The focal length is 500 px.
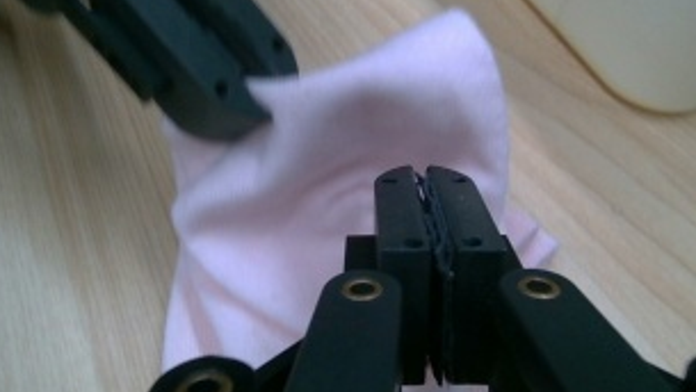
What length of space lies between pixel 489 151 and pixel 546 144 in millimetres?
79

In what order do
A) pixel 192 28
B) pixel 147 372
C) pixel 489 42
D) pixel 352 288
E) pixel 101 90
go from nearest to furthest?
pixel 352 288 < pixel 192 28 < pixel 147 372 < pixel 101 90 < pixel 489 42

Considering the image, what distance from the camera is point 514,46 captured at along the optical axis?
0.191 meters

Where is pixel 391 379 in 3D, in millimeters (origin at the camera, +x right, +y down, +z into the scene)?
(4, 18, 49)

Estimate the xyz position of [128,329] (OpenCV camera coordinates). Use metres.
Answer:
(-0.055, 0.034, 0.131)

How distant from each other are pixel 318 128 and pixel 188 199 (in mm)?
32

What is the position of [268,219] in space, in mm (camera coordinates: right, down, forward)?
(-16, 5, 104)

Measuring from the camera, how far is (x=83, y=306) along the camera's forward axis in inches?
5.24

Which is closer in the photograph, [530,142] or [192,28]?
[192,28]

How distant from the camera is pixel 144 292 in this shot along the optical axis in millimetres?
135

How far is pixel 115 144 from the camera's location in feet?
0.522

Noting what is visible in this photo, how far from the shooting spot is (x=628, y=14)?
156mm

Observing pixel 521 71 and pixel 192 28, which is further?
pixel 521 71

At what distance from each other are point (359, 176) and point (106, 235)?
0.272 ft

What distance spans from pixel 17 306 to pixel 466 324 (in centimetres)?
11.9

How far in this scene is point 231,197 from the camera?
10.1 centimetres

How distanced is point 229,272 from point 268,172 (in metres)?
0.023

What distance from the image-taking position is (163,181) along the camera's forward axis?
153 millimetres

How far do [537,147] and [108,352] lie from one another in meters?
0.141

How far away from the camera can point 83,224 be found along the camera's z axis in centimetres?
14.5

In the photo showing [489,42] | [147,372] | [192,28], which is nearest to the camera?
[192,28]

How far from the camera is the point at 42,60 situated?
0.177m
